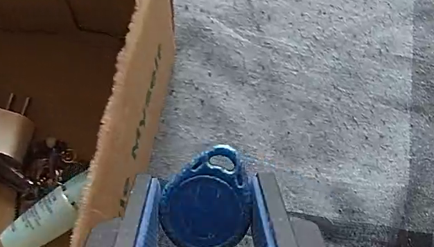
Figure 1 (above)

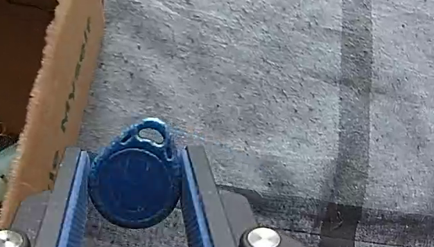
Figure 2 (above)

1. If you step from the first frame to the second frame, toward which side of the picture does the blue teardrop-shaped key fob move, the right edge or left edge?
left edge
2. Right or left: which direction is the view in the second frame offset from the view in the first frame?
right
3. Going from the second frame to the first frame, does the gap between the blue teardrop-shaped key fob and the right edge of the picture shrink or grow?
shrink
